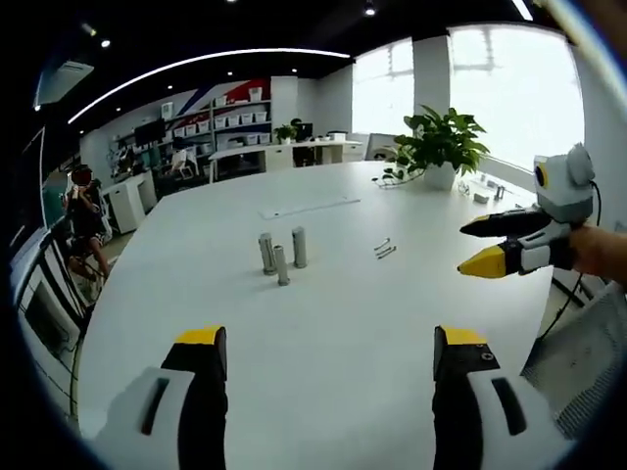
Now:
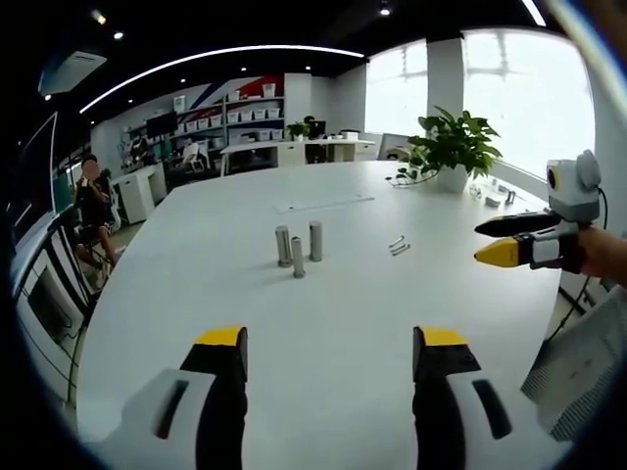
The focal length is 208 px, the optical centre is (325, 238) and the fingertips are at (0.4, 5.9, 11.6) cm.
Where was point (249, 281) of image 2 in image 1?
[235, 289]
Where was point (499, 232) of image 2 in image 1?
[486, 232]
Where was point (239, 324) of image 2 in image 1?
[218, 324]
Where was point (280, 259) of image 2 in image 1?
[265, 267]
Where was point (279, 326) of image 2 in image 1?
[265, 334]
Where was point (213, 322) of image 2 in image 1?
[196, 325]
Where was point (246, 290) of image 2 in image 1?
[232, 298]
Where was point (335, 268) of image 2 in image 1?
[321, 274]
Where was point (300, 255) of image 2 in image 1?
[283, 263]
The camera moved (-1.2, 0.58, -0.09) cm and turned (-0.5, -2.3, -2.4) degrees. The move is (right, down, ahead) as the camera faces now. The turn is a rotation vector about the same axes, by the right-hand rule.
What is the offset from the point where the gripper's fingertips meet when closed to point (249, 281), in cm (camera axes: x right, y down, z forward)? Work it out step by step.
Same point in image 1: (235, 289)
Lens distortion: small
Corrected for the turn = (235, 289) rotated by (0.5, 2.3, 2.4) degrees = (243, 283)
Shift in x = 243 - 249 = -6 px, too small to triangulate
Depth ~ 29.5 cm
Right of the camera ~ -11.5 cm
Down from the camera ~ 6.6 cm
Offset = (right, down, depth) - fingertips = (-11.5, 6.6, 29.5) - (0.4, 5.9, 11.6) = (-11.9, 0.7, 17.9) cm
Would closing now pinch that exact spot? no
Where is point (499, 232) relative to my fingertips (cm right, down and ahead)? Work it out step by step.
Same point in image 1: (486, 232)
Lens distortion: too large to triangulate
Depth ~ 21.0 cm
Right of the camera ~ 23.7 cm
Down from the camera ~ -0.8 cm
Offset = (right, down, depth) - fingertips = (23.7, -0.8, 21.0) - (0.4, 5.9, 11.6) = (23.3, -6.7, 9.4) cm
Would closing now pinch that exact spot? no
